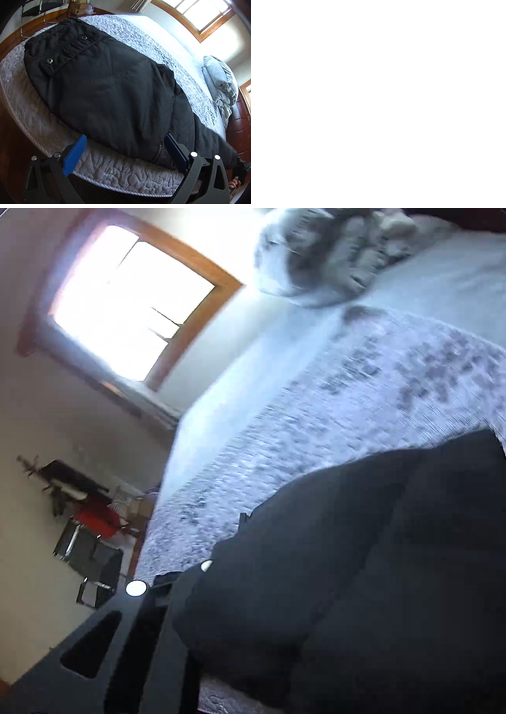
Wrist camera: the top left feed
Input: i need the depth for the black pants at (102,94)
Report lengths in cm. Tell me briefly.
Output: Looking through the camera, the black pants at (102,94) is about 13.9 cm away.
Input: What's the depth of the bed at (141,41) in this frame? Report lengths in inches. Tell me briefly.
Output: The z-distance from the camera to the bed at (141,41) is 16.2 in.
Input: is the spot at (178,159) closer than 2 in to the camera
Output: No.
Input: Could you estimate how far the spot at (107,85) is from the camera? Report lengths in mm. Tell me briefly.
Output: The spot at (107,85) is at a depth of 145 mm.
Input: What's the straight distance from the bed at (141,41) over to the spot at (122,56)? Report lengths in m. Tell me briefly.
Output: The distance from the bed at (141,41) to the spot at (122,56) is 0.350 m.
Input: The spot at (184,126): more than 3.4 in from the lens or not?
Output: Yes.
